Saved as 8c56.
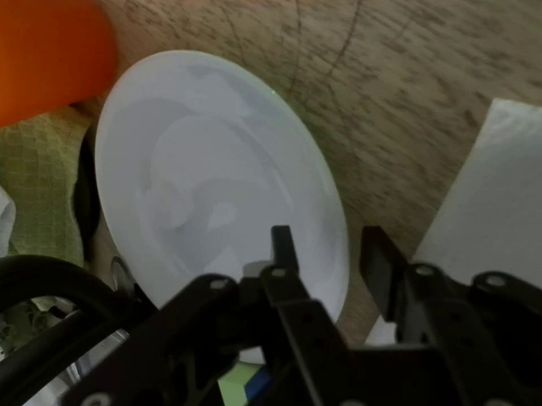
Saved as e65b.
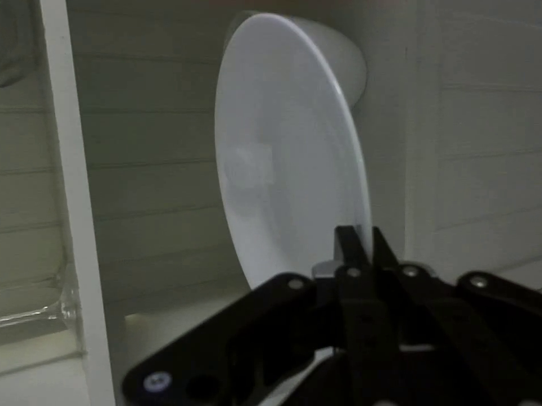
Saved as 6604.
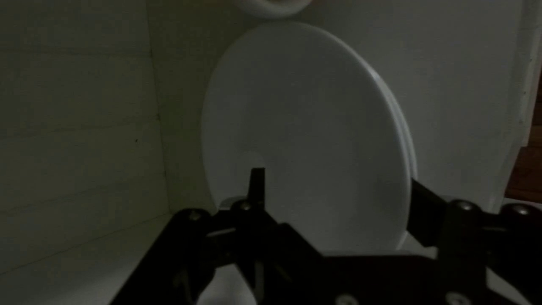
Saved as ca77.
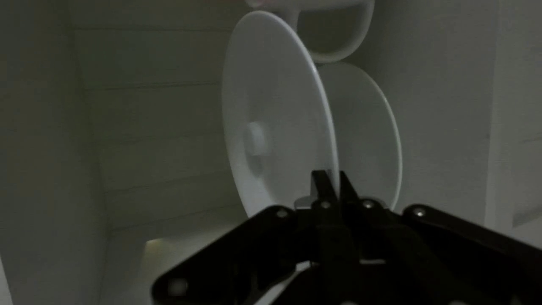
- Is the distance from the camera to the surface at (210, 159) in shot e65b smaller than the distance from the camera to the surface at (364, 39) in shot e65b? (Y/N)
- N
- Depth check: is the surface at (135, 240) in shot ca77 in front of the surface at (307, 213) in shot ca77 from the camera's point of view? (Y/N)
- N
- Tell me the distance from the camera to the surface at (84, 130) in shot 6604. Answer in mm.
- 279 millimetres
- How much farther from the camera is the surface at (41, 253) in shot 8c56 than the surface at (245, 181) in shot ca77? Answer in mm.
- 45 millimetres
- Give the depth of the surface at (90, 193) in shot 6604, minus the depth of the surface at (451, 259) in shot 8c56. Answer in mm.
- 133 millimetres
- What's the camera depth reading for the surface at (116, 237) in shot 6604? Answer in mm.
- 318 millimetres
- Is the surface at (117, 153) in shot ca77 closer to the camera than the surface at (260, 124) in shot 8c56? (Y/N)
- N
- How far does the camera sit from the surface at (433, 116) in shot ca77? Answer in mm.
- 226 millimetres
